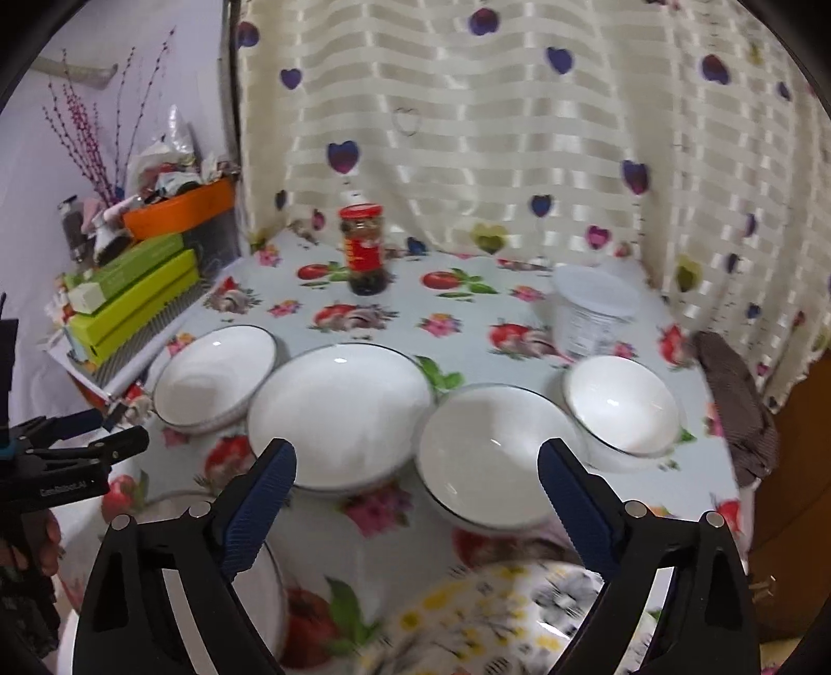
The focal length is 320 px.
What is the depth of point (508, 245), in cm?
55.1
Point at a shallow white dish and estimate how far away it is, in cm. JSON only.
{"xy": [480, 441], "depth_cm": 25.0}
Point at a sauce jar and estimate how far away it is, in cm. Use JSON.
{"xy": [362, 224], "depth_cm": 41.7}
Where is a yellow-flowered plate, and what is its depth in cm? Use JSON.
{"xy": [500, 619], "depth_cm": 14.6}
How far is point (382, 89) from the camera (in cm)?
38.5
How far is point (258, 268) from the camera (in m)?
0.54
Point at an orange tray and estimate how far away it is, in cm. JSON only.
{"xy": [186, 212], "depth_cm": 47.2}
